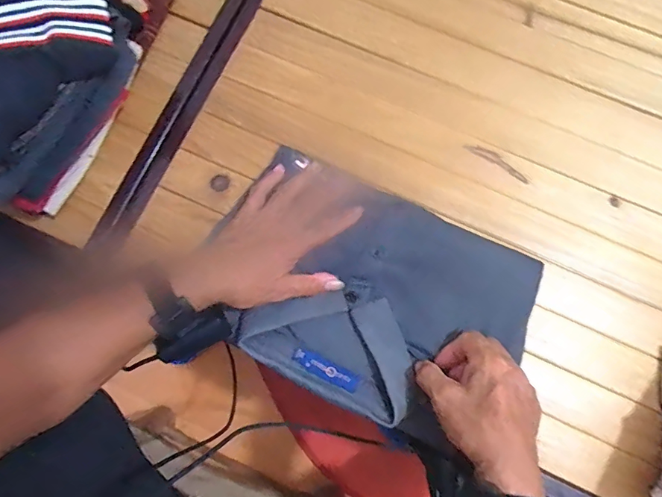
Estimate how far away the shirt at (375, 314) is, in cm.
44.9
